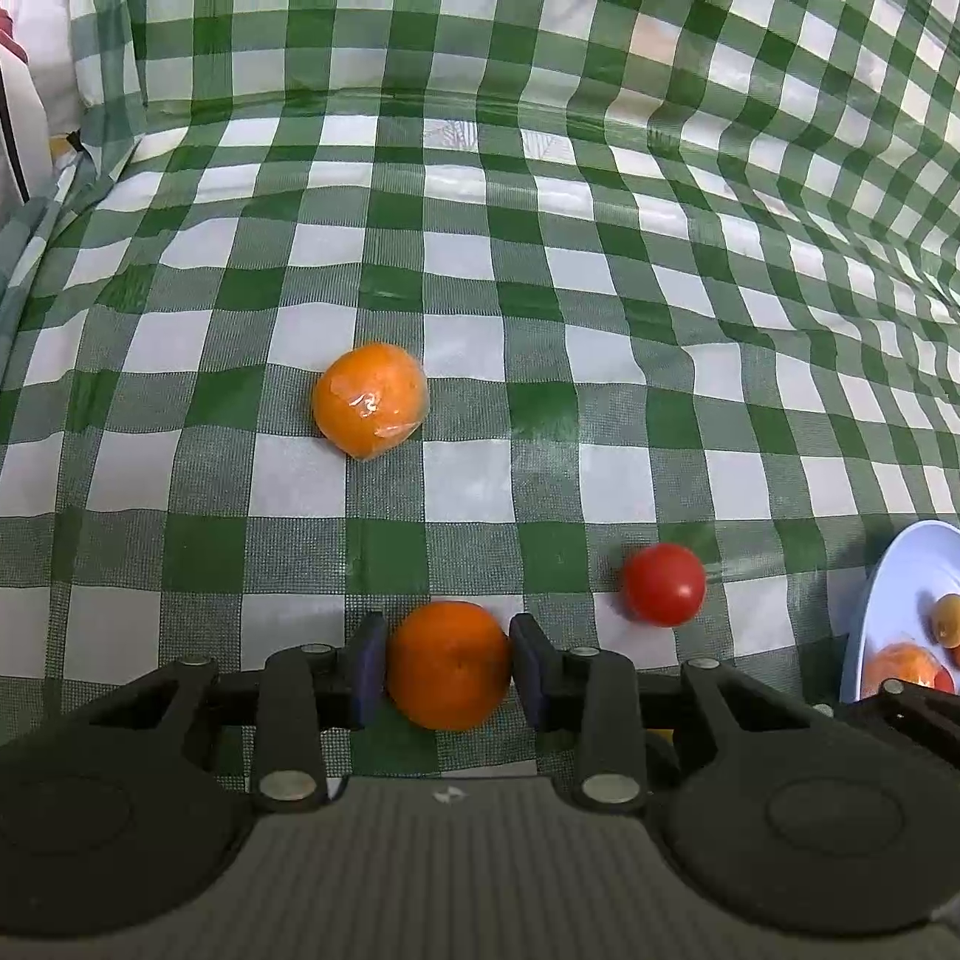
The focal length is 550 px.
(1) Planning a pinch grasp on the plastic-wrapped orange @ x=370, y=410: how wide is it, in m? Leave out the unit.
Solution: 0.040
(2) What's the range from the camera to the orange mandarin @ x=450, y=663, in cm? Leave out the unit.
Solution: 13.3
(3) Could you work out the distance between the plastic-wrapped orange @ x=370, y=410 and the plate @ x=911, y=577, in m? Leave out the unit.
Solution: 0.273
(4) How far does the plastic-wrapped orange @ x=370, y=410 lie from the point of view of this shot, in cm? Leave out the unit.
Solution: 16.7
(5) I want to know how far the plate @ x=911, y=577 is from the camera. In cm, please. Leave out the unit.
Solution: 20.6
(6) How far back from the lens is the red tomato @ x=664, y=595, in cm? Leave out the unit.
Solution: 17.5
